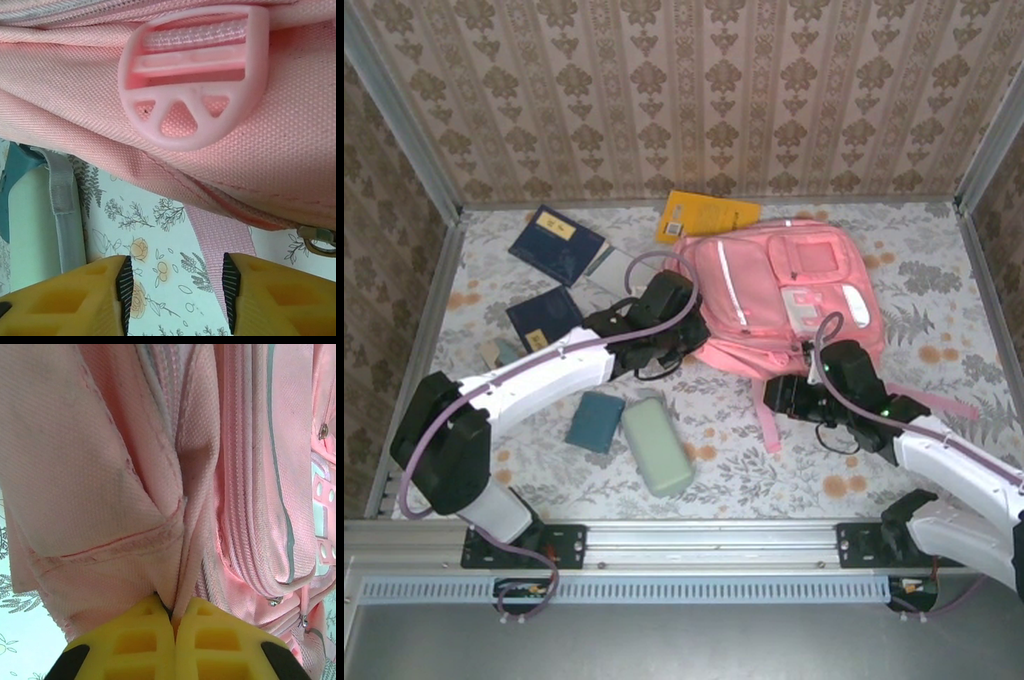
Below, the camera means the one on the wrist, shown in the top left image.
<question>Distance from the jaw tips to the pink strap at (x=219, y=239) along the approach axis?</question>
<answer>7.1 centimetres</answer>
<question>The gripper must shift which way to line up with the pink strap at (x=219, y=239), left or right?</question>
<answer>right</answer>
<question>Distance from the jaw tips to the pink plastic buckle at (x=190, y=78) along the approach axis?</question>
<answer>0.8 centimetres</answer>
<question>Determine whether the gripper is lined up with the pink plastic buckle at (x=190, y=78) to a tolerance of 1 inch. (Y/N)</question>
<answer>N</answer>
